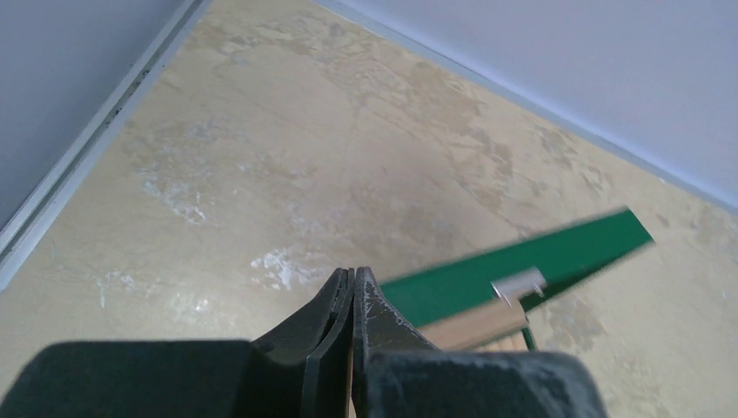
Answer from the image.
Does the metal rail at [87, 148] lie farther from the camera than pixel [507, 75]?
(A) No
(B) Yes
(A) No

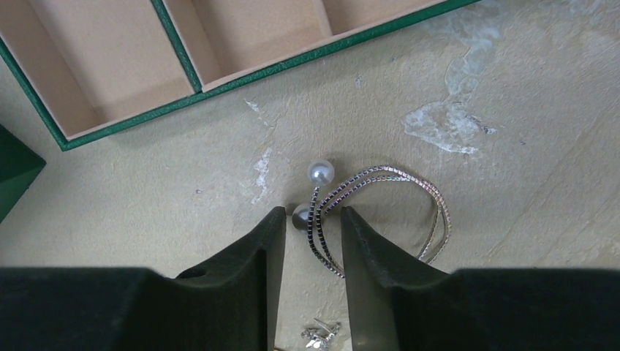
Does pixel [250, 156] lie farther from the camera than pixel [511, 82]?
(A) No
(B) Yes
(B) Yes

